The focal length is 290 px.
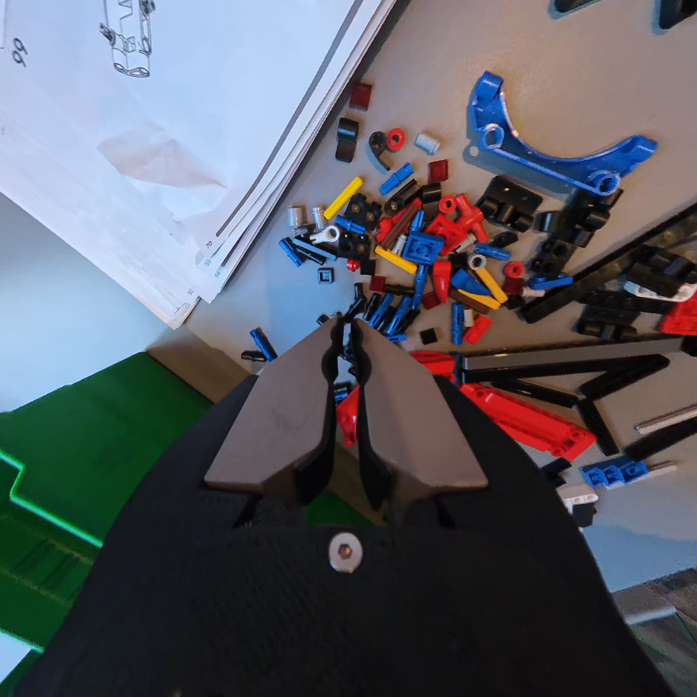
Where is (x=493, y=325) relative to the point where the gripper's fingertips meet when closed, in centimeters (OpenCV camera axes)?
(8.0, 0.3, 0.8)

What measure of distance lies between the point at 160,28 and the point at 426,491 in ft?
0.61

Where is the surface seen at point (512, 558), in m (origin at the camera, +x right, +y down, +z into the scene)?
(0.028, 0.036, 0.051)

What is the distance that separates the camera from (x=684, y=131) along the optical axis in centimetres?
11.4

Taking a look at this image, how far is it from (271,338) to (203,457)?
12.1 centimetres

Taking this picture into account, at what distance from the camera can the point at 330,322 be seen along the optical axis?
125 millimetres

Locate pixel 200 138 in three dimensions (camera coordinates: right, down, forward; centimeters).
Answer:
(-6.5, -9.3, 12.9)

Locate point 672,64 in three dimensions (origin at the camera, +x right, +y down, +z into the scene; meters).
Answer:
(0.118, -0.103, 0.107)

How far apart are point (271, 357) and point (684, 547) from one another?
331 millimetres

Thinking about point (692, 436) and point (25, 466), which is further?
point (692, 436)

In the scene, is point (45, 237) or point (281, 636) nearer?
point (281, 636)

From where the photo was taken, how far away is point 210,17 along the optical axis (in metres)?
0.11

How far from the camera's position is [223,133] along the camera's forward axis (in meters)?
0.12

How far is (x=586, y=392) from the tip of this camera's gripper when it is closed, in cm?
14.1

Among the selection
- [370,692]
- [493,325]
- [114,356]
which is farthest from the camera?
[114,356]

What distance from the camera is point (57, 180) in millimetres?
152

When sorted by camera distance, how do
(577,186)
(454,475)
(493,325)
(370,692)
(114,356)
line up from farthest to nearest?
(114,356)
(493,325)
(577,186)
(454,475)
(370,692)

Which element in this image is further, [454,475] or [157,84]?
[157,84]

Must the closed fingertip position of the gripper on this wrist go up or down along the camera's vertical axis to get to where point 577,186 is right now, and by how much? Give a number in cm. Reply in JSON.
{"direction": "up", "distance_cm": 4.9}

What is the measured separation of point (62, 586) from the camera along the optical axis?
238mm

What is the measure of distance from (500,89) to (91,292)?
0.805 ft

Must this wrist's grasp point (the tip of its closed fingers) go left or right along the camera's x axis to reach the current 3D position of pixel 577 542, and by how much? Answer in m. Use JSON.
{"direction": "right", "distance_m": 0.043}

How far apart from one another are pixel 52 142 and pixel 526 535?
9.50 inches

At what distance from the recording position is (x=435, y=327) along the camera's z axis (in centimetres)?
16.7

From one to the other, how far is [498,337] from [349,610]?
153 millimetres

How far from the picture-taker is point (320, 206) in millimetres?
145

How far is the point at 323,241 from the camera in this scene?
0.15 m
